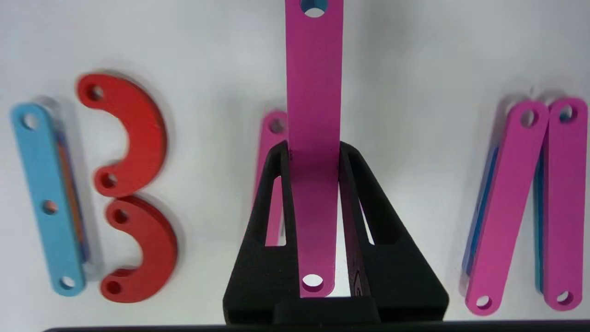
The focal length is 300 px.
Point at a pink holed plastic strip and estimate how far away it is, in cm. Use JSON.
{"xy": [314, 33], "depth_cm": 10.4}
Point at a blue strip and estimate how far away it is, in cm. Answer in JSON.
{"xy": [35, 139], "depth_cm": 16.5}
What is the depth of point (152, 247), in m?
0.182
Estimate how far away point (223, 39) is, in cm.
16.3
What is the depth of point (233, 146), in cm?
17.5
